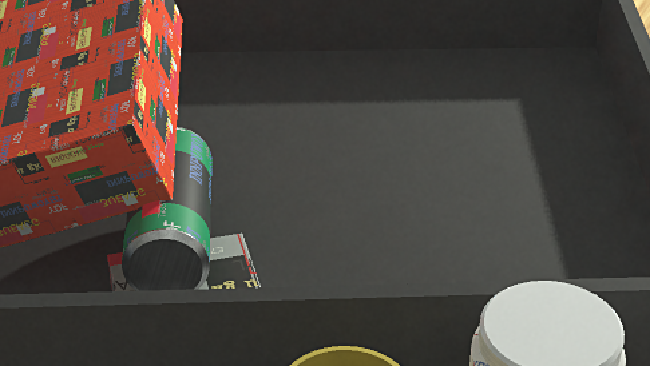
| pixel <574, 307> range from camera | 0.730 meters |
| the can near <173, 226> range from camera | 0.836 meters |
| the box near <30, 115> range from camera | 0.865 meters |
| pixel <80, 134> range from camera | 0.831 meters |
| pixel <483, 242> range from camera | 0.947 meters |
